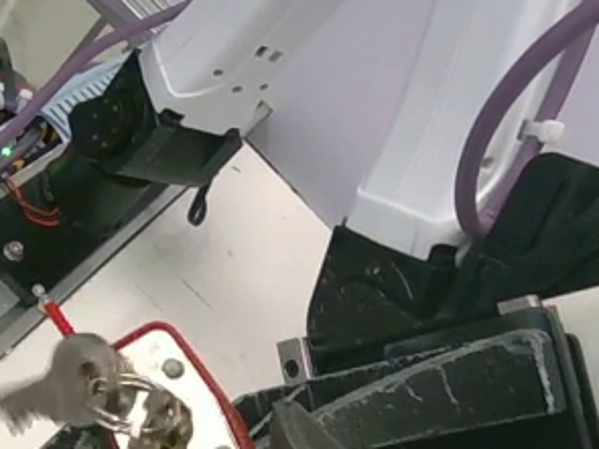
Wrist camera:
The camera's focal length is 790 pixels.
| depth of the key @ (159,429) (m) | 0.126 |
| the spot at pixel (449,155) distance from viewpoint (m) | 0.320 |
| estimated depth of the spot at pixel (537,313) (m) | 0.210 |
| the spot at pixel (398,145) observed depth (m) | 0.336 |
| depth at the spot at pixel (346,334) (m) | 0.330 |
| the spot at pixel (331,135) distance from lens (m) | 0.835 |
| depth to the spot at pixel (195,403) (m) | 0.130 |
